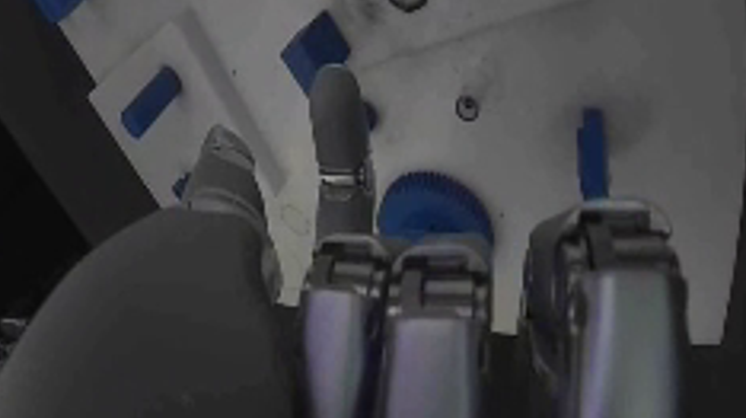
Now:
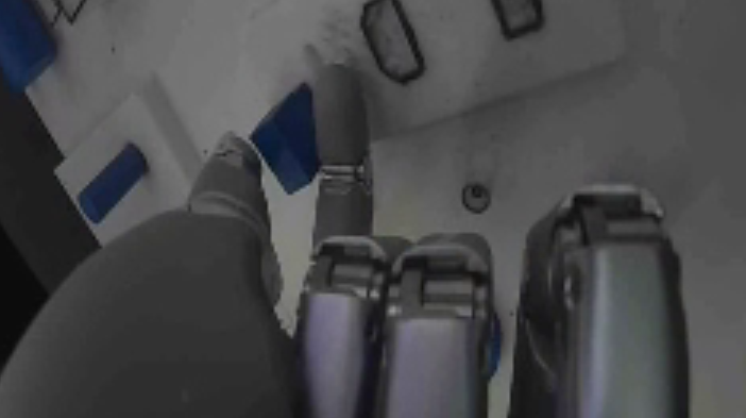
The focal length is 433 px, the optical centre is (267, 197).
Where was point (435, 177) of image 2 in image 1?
[434, 89]
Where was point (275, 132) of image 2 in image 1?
[300, 49]
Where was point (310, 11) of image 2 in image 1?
out of view
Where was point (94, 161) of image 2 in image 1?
[129, 84]
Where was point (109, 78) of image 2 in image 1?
[145, 7]
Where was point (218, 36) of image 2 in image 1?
out of view
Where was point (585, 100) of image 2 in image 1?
[559, 31]
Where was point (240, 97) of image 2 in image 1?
[268, 22]
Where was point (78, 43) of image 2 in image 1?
out of view
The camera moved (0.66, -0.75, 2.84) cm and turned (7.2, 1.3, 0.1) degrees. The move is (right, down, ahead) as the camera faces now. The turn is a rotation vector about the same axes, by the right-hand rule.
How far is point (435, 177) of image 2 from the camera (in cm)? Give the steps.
In image 1: (434, 89)
Lens distortion: too large to triangulate
Depth ≈ 14.1 cm
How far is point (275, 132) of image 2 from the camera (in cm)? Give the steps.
In image 1: (300, 49)
Lens distortion: too large to triangulate
Depth ≈ 12.8 cm
